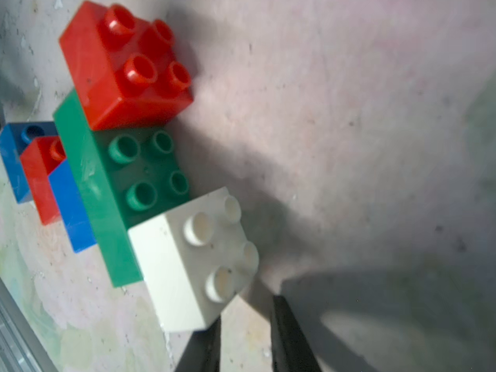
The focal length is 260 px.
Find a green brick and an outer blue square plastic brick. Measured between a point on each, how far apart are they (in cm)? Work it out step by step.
Green brick: pixel (119, 179), depth ≈ 8.5 cm
Outer blue square plastic brick: pixel (64, 187), depth ≈ 10.6 cm
Offset across the image ≈ 3.2 cm
Depth offset = 10.6 − 8.5 = 2.1 cm
Total distance = √(offset across the image² + depth offset²) = √(3.2² + 2.1²) = 3.8 cm
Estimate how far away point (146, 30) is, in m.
0.09
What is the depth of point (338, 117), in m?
0.08
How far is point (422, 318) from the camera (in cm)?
7.2
